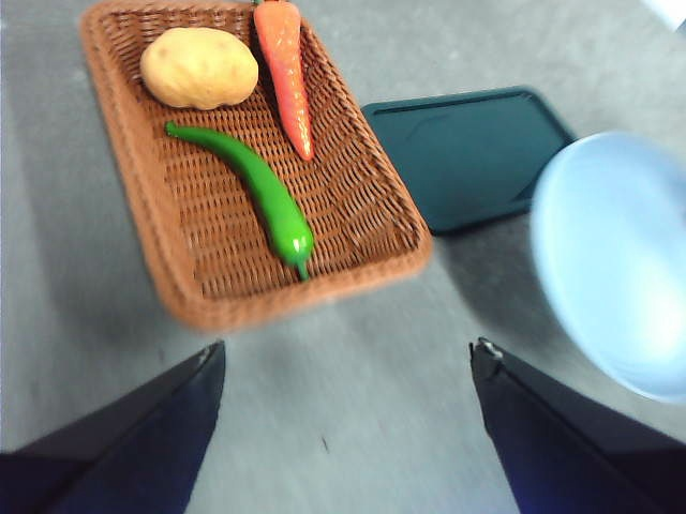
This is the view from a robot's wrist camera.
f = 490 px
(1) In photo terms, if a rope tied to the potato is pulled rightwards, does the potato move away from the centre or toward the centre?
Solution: toward the centre
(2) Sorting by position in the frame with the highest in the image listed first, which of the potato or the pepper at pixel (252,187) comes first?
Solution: the potato
